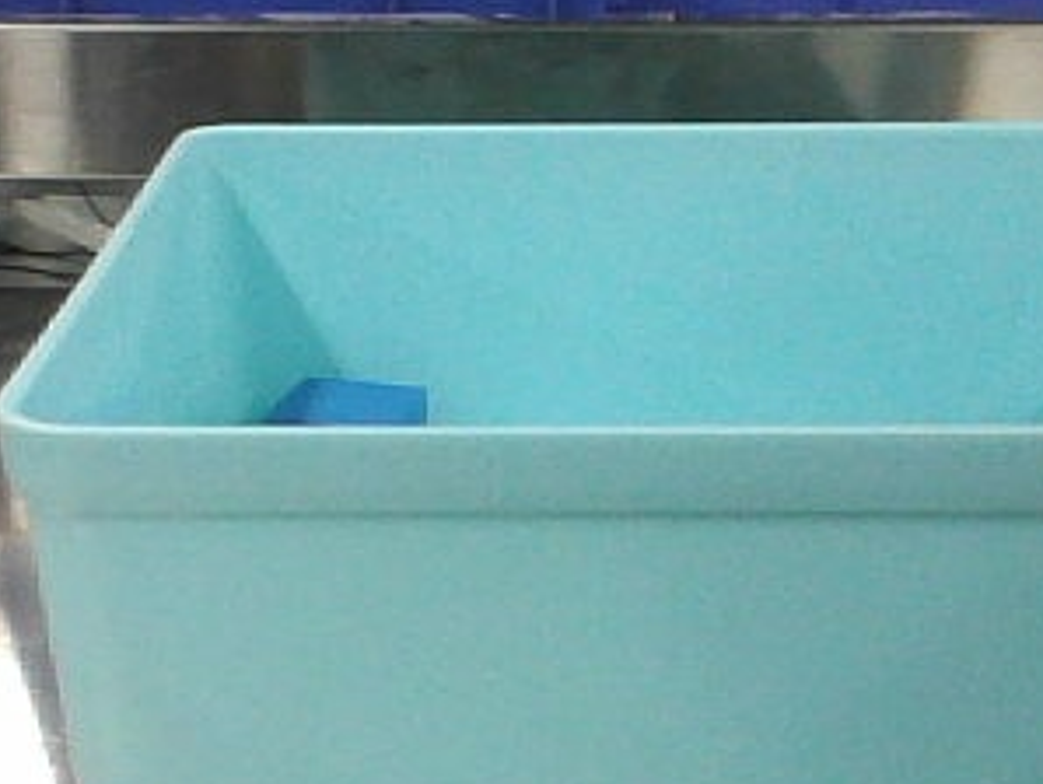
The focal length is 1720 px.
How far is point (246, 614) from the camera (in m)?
0.271
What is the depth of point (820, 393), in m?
0.491
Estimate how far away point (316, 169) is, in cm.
47.6
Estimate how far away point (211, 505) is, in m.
0.261
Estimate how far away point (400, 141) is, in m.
0.473
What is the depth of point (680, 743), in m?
0.280
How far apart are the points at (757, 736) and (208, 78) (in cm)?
44.9
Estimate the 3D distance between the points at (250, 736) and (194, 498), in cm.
4.4
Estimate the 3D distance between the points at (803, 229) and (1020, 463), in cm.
23.3
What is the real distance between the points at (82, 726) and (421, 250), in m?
0.237
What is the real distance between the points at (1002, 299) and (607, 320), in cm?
11.0
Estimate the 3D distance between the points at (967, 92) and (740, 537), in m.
0.453
